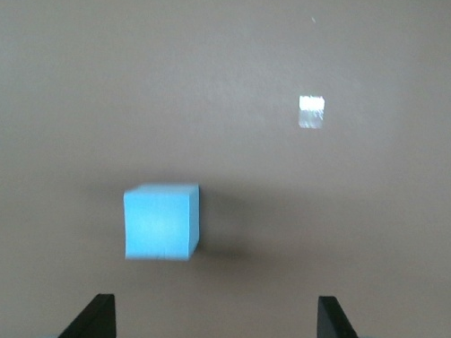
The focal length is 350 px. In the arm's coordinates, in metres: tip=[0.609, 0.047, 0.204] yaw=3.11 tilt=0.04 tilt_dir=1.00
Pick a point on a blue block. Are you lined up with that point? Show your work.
Blue block: pixel (161, 212)
Going straight down, the gripper lands at: (234, 205)
Offset right in the picture ≈ -0.064 m
Offset up in the picture ≈ 0.007 m, ignoring height (the point only appears below the landing spot because of the viewpoint)
Picture right, in the arm's axes = (cos(yaw), sin(yaw)) = (cos(3.11), sin(3.11)) = (-1.000, 0.032)
Picture up, in the arm's axes = (-sin(yaw), cos(yaw)) = (-0.032, -1.000)
Move = offset right * picture right + offset up * picture up = -0.064 * (-1.000, 0.032) + 0.007 * (-0.032, -1.000) = (0.064, -0.009) m
Target = tip + move = (0.609, 0.047) + (0.064, -0.009) = (0.673, 0.038) m
Length of the move = sqrt(0.064^2 + (-0.009)^2) = 0.065 m
Lined up (within 0.02 m)? 0.065 >= 0.02, so no
